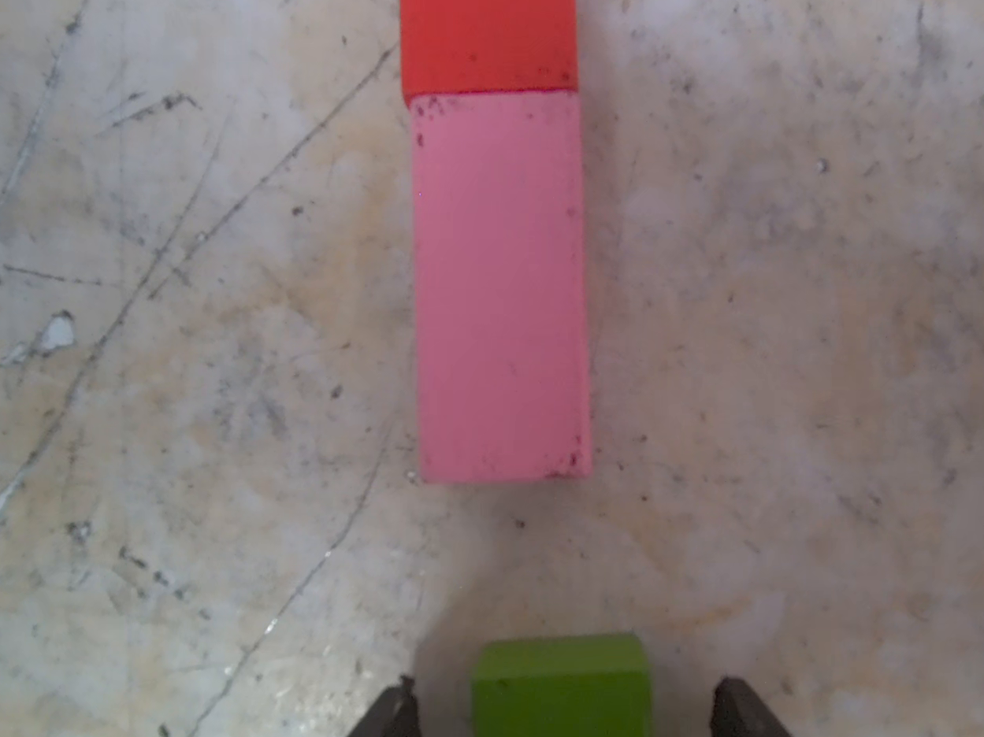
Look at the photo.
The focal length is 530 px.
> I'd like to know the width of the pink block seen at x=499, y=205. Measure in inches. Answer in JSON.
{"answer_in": 1.1}
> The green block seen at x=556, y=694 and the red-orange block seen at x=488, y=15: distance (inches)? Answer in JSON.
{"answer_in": 4.2}
